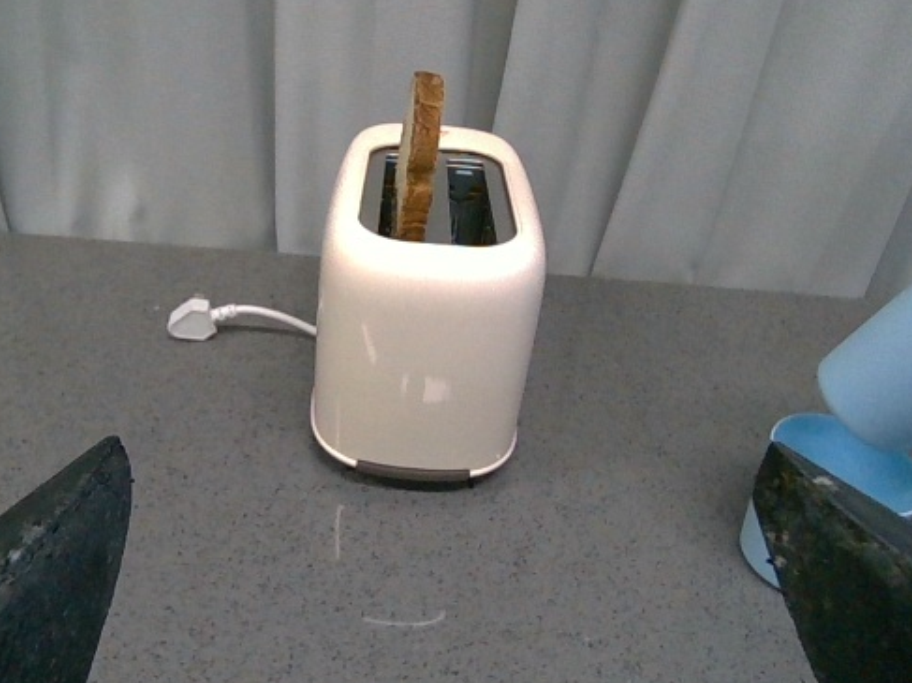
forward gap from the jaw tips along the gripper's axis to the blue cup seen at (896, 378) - 22.6 cm
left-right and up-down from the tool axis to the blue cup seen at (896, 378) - 25.1 cm right / 13.8 cm down
